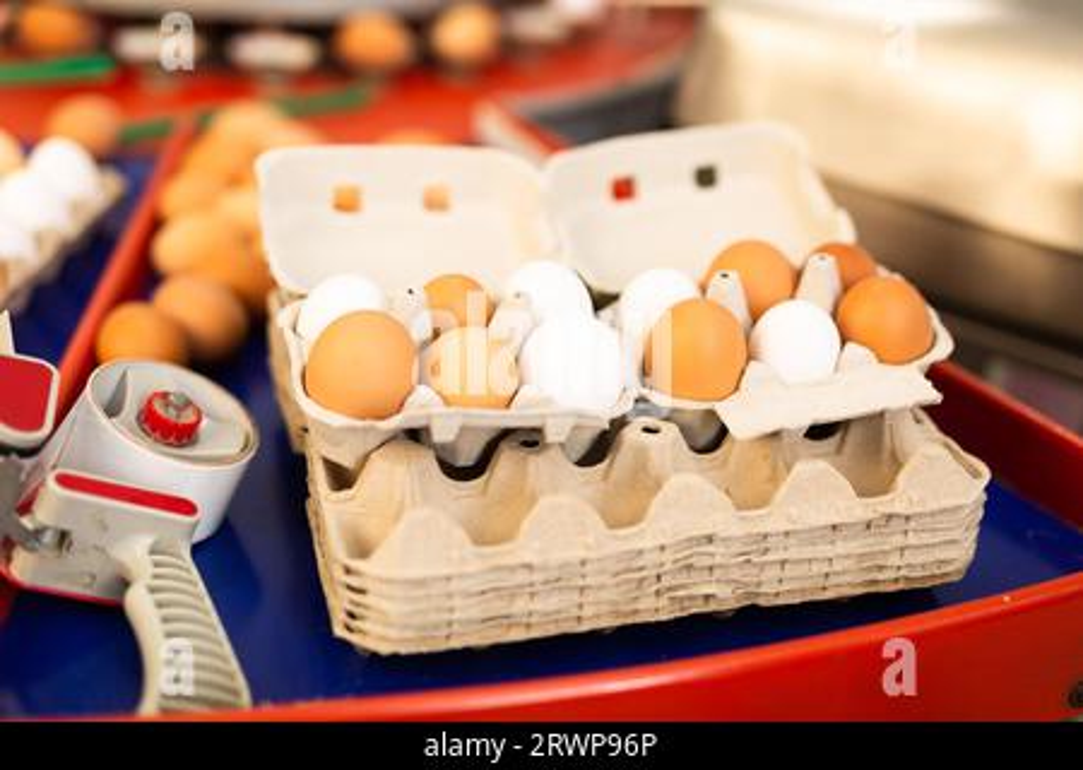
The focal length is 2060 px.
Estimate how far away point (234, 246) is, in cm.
117.1
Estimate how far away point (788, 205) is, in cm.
107.8
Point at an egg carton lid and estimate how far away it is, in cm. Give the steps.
Location: (687, 200)
Edge pixels: (549, 210), (826, 191)
Span in the image = √((826 - 549)² + (210 - 191)²) = 278 px
Actual span ≈ 14.4 cm
Depth = focal length · actual span / span in the image = 2060 · 14.4 / 278 = 106.7 cm
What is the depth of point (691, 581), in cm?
85.7
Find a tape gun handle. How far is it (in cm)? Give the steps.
Location: (176, 631)
Edge pixels: (140, 537), (208, 708)
Span in the image = √((208 - 140)² + (708 - 537)²) = 184 px
Actual span ≈ 7.4 cm
Depth = focal length · actual span / span in the image = 2060 · 7.4 / 184 = 82.8 cm
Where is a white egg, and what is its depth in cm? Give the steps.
Location: (573, 362)
Edge pixels: (528, 338), (622, 386)
Span in the image = √((622 - 528)² + (386 - 338)²) = 106 px
Actual span ≈ 4.4 cm
Depth = focal length · actual span / span in the image = 2060 · 4.4 / 106 = 85.5 cm
